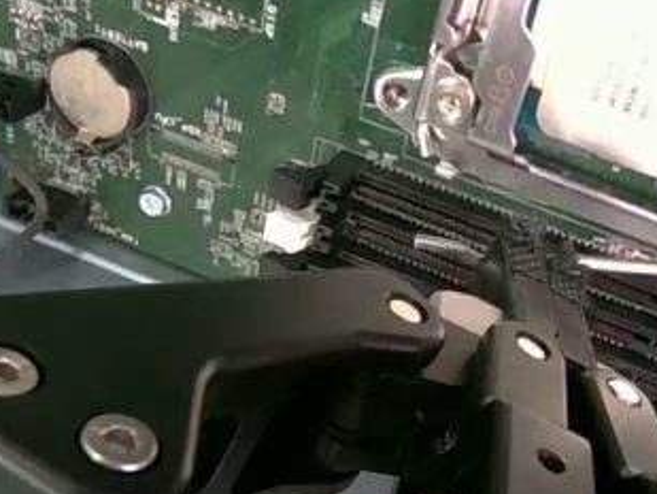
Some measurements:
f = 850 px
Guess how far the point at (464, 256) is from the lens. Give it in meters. ~0.179 meters.
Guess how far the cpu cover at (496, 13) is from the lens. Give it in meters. ~0.152 meters.
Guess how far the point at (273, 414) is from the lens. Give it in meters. ~0.105 meters.
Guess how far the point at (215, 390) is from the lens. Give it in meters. ~0.088 meters.
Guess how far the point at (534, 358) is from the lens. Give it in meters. ~0.113 meters.
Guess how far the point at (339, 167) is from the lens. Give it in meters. ~0.179 meters.
